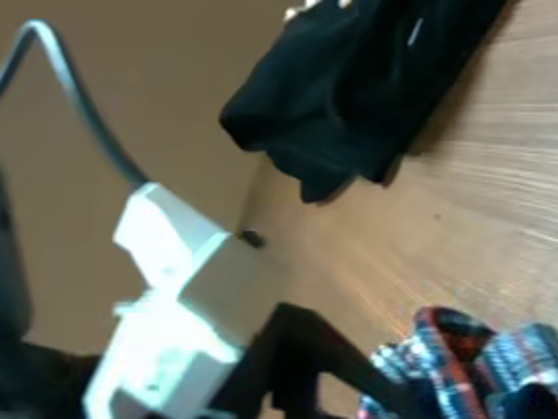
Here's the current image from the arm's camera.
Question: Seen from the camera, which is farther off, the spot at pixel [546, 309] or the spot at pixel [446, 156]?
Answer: The spot at pixel [446, 156].

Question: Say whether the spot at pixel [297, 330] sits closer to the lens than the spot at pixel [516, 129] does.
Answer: Yes.

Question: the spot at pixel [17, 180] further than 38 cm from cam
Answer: Yes.

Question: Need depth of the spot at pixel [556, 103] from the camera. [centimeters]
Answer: 35.5 cm.

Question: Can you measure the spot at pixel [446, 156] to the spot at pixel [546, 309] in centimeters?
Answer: 16.7 cm.

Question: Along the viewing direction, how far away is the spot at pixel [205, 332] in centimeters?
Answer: 16.4 cm.

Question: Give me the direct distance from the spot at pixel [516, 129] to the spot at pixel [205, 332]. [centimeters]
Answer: 28.0 cm.

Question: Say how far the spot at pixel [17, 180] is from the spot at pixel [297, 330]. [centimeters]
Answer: 75.2 cm.

